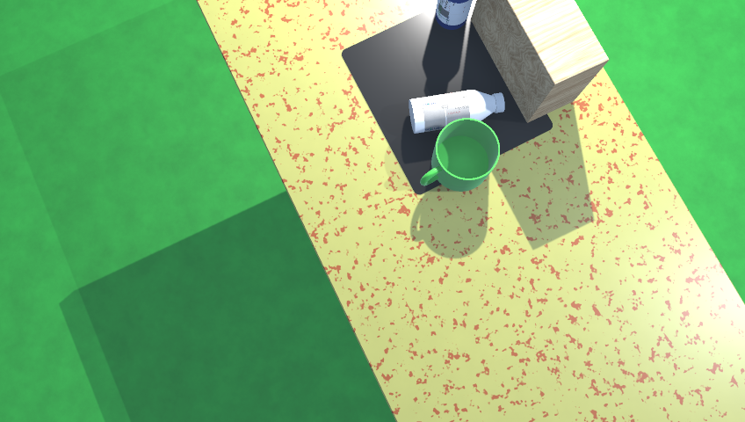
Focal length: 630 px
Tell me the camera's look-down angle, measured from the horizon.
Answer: 79°
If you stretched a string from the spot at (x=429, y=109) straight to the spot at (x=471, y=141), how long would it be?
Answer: 9.3cm
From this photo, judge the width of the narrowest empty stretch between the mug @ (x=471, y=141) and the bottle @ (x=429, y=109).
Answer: 0.6cm
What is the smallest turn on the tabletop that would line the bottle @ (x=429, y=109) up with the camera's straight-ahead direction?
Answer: 81°
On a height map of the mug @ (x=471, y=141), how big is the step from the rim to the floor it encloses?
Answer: 7.4cm
